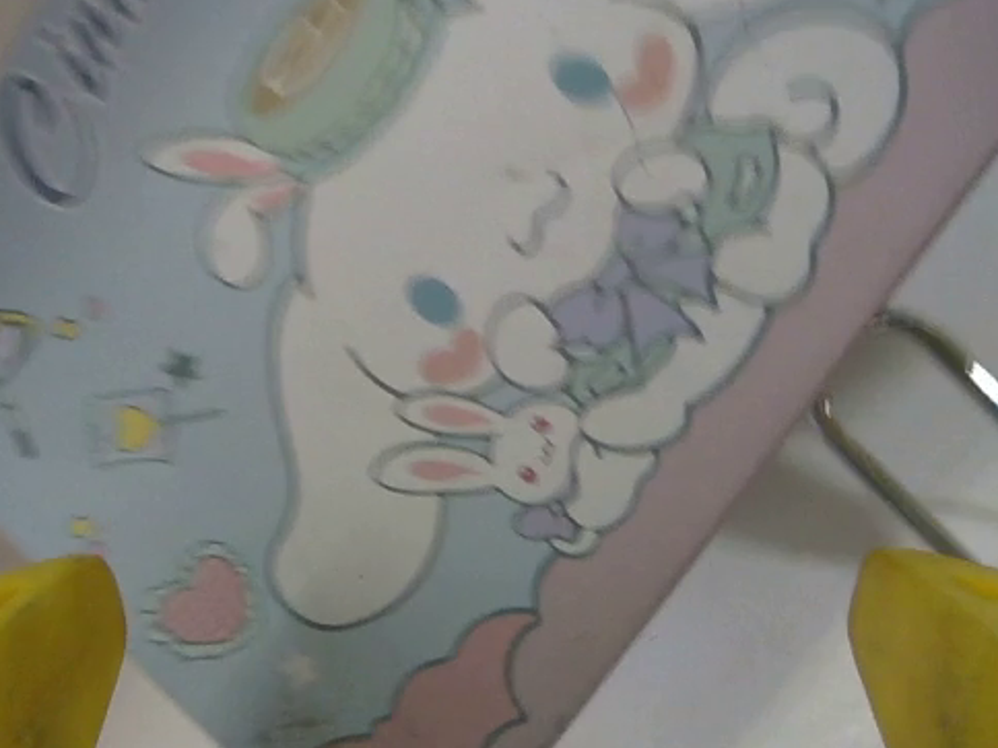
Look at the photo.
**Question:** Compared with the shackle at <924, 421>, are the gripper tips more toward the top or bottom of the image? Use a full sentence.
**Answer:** The gripper tips are closer to the bottom edge than the shackle at <924, 421>.

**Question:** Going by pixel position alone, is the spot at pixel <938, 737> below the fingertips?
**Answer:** Yep.

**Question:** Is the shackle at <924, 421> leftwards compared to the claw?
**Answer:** nope

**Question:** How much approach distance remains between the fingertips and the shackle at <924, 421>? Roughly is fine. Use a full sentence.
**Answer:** The approach depth from the fingertips to the shackle at <924, 421> is about 6 cm.

